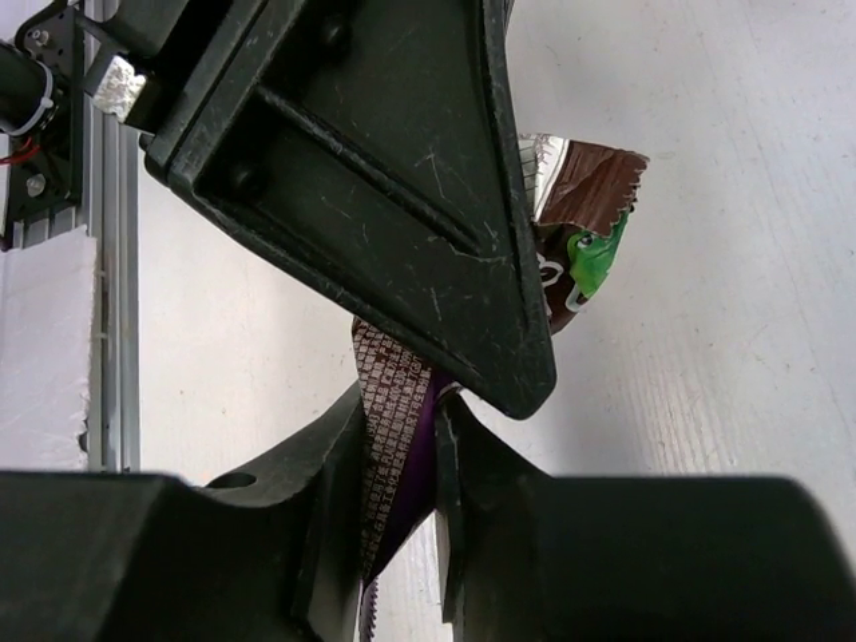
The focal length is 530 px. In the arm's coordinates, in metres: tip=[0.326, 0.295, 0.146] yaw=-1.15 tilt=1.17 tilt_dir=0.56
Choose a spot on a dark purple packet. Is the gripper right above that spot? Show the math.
Dark purple packet: pixel (389, 440)
Going straight down, the gripper lands at: (406, 387)
Gap right in the picture ≈ 0.008 m, ignoring height (the point only appears left of the landing spot because of the viewpoint)
Gap up in the picture ≈ -0.017 m
Picture right, in the arm's axes = (cos(yaw), sin(yaw)) = (cos(-1.15), sin(-1.15)) = (0.408, -0.913)
Picture up, in the arm's axes = (-sin(yaw), cos(yaw)) = (0.913, 0.408)
Move = gap right * picture right + gap up * picture up = 0.008 * (0.408, -0.913) + (-0.017) * (0.913, 0.408) = (-0.012, -0.014) m
Target = tip + move = (0.326, 0.295) + (-0.012, -0.014) = (0.314, 0.281) m
Distance to move = sqrt((-0.012)^2 + (-0.014)^2) = 0.018 m
Lined up (within 0.02 m)? 0.018 < 0.02, so yes
